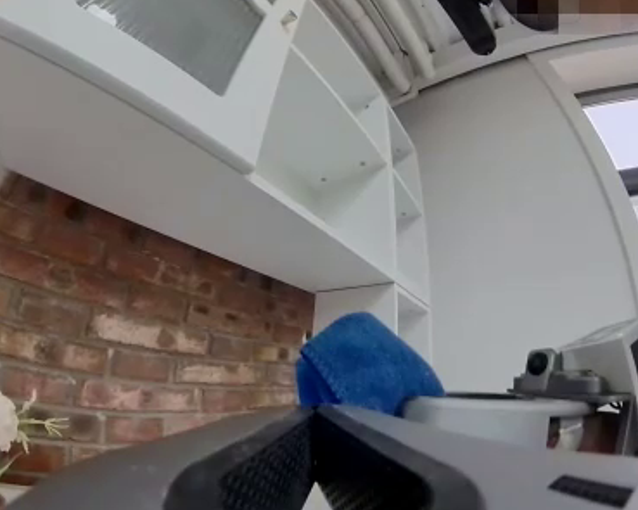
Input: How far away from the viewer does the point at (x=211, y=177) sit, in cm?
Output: Somewhere near 27.8 centimetres.
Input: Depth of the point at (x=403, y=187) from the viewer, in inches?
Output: Looks like 30.4 inches.
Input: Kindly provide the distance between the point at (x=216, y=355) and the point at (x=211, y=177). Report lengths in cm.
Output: It's about 40.5 centimetres.
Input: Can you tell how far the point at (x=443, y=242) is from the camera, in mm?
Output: Somewhere near 1171 millimetres.
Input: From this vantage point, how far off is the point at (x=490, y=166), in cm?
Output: I'd estimate 114.6 centimetres.
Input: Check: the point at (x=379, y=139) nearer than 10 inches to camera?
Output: no
